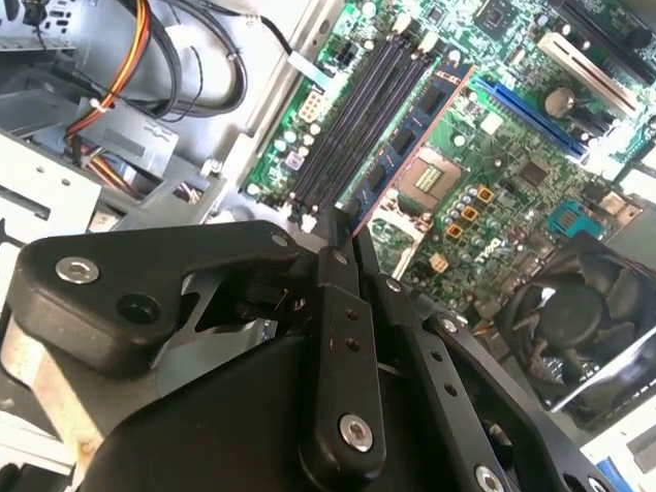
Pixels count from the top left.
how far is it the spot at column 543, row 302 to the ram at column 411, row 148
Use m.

roughly 0.205m

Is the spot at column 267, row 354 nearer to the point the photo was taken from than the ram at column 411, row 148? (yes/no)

yes

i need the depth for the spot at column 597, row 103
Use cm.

Around 29.1cm.

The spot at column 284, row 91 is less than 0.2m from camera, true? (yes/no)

no

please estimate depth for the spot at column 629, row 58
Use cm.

Depth: 27.6cm.

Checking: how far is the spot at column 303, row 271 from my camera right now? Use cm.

Estimated at 11.3cm.

